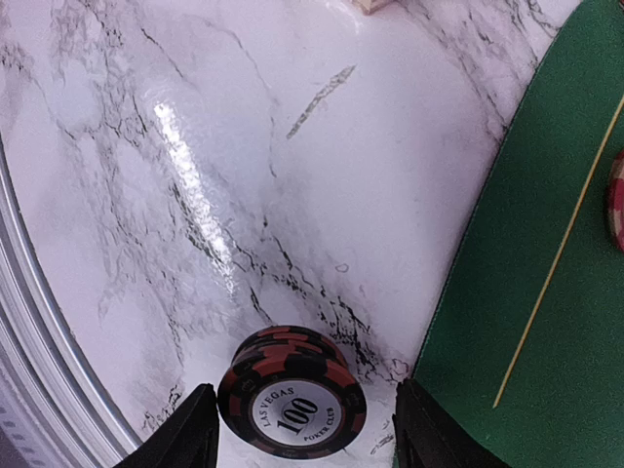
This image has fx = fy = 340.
**how far away is the marble worktop at (195,146) from the camera in this shot**
9.4 cm

**How far does the camera sit from the point at (147,386)?**
11.1 cm

**How far is the point at (137,413) away from the marble worktop at (195,146)?**
10.9 cm

